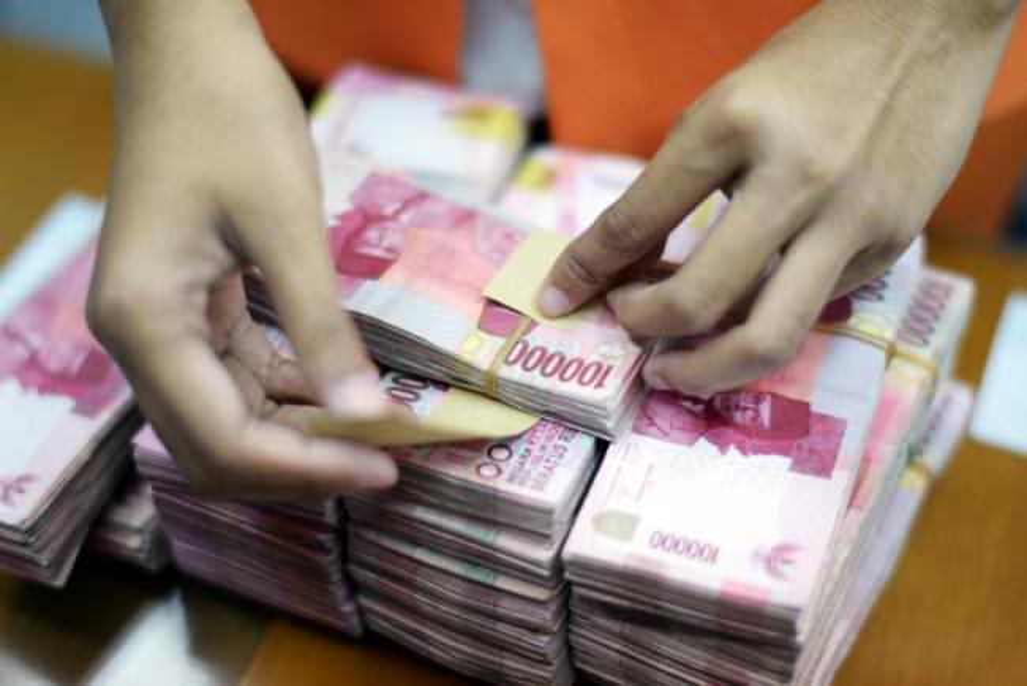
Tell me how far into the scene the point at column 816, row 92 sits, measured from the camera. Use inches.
Roughly 19.5 inches.

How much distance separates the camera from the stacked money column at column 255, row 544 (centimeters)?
Roughly 54.7 centimeters.

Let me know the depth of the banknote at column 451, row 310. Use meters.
Roughly 0.538 meters.

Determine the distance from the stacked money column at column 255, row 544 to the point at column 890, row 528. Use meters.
Roughly 0.221 meters.

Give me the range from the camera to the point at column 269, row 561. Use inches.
Roughly 21.7 inches.

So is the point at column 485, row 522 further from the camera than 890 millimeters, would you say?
No.

